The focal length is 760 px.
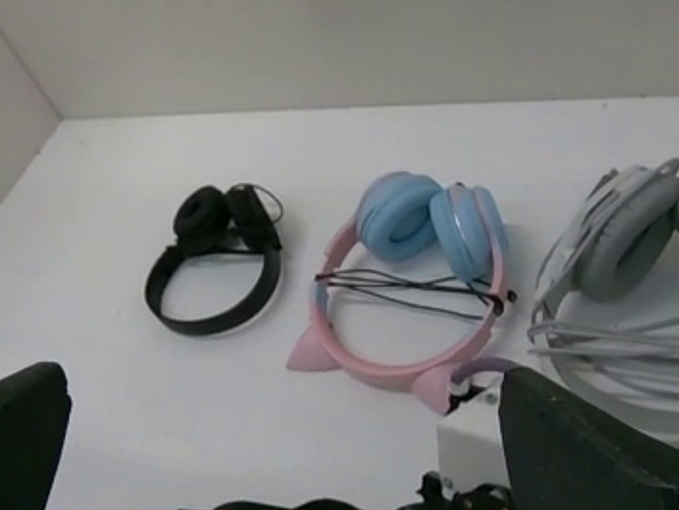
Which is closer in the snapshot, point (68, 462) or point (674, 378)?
point (674, 378)

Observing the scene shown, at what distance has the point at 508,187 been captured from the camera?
2.471ft

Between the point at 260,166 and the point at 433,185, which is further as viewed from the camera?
the point at 260,166

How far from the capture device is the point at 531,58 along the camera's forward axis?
787 millimetres

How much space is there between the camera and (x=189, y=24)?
0.891m

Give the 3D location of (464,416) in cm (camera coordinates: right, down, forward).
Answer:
(6.7, 8.7, 40.5)

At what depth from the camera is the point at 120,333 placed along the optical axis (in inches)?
30.78

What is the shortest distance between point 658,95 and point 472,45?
193 mm

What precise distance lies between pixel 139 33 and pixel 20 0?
6.53 inches

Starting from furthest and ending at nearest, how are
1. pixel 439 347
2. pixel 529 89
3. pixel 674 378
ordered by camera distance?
1. pixel 529 89
2. pixel 439 347
3. pixel 674 378

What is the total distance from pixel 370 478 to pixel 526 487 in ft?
1.578

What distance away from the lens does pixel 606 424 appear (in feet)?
0.360

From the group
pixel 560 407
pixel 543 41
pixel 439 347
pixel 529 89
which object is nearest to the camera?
pixel 560 407

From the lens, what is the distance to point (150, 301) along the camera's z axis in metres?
0.774

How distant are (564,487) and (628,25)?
2.306 feet

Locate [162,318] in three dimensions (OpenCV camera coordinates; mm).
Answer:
(-178, 64, 751)

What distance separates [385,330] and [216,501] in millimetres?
209

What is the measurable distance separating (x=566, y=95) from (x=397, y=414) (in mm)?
400

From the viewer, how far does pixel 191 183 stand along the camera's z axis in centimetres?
91.5

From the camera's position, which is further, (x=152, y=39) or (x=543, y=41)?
(x=152, y=39)

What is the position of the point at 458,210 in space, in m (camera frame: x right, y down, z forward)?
(0.100, -0.037, 0.648)

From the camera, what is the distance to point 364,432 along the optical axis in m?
0.621

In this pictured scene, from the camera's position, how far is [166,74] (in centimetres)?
97.0
